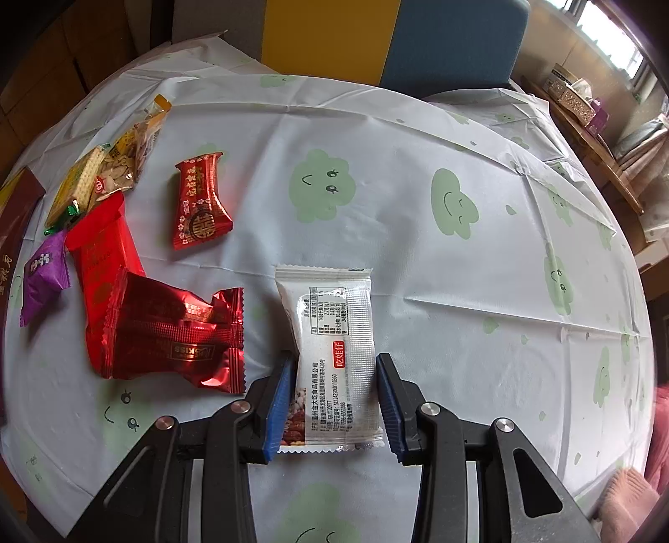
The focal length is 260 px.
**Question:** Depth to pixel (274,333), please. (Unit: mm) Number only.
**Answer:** 124

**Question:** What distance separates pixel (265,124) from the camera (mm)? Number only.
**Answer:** 178

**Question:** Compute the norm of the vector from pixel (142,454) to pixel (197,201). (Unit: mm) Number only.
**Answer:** 134

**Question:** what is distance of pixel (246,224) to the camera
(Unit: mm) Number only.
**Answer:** 143

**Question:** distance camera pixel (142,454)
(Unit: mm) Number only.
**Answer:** 47

